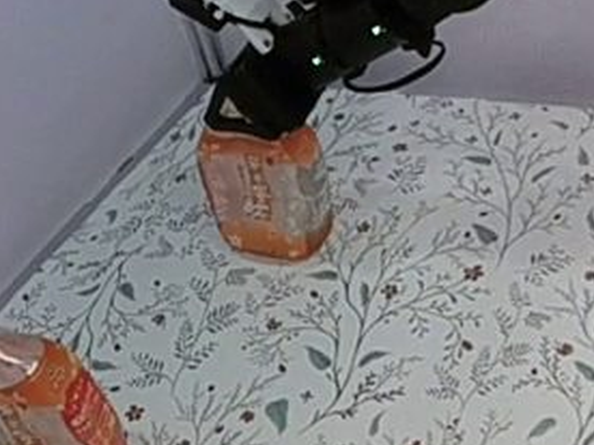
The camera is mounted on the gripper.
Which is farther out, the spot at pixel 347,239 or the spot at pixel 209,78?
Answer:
The spot at pixel 209,78.
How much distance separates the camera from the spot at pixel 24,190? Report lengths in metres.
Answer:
0.785 metres.
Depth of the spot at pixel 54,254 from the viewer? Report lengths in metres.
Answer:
0.792 metres.
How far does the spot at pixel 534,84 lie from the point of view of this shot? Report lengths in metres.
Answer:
0.856 metres.
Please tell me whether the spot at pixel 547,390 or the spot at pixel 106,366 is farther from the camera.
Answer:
The spot at pixel 106,366.
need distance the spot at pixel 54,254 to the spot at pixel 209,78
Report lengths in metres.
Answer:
0.394 metres.
